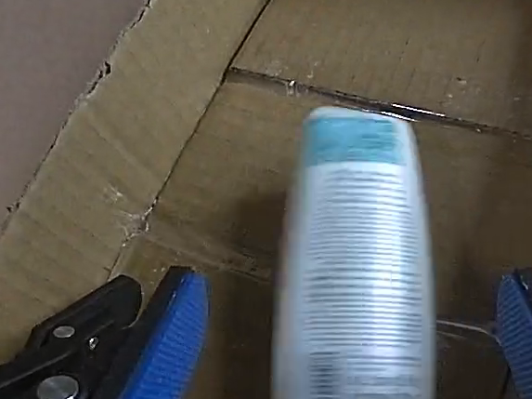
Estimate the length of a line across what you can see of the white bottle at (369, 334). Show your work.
Real size: about 4.6 cm
Edges: (274, 332), (433, 337)
Apparent size = sqrt((433 - 274)^2 + (337 - 332)^2) = 159 px
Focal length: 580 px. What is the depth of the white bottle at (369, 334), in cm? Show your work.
Depth = focal length * real size / apparent size = 580 * 4.6 / 159 = 16.8 cm
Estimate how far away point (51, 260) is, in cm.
18.3
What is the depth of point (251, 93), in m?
0.253
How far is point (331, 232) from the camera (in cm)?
17.0
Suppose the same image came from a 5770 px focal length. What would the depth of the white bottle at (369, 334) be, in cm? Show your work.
Depth = focal length * real size / apparent size = 5770 * 4.6 / 159 = 166.9 cm
